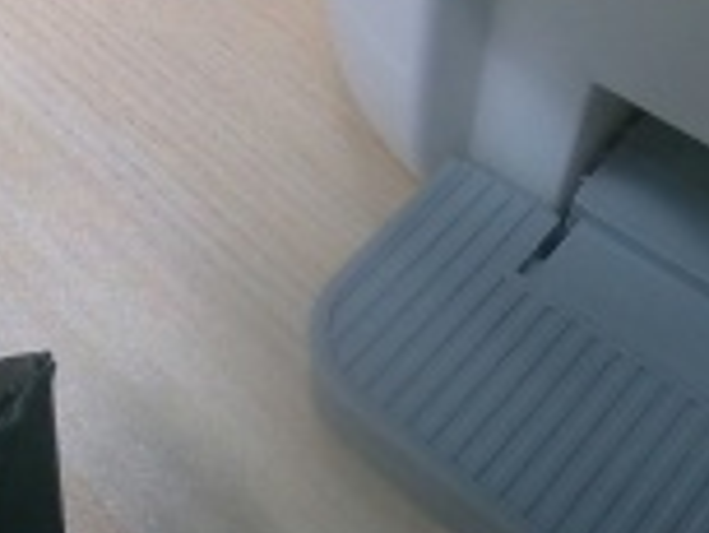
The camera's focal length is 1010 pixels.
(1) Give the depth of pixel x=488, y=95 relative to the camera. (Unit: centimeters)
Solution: 12.3 cm
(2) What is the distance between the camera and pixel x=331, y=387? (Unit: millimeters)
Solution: 116 mm
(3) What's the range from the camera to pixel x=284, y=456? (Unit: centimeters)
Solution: 12.3 cm
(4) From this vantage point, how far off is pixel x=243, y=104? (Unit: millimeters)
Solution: 157 mm
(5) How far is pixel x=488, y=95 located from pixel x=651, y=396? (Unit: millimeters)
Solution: 40 mm
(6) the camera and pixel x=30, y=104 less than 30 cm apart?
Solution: Yep
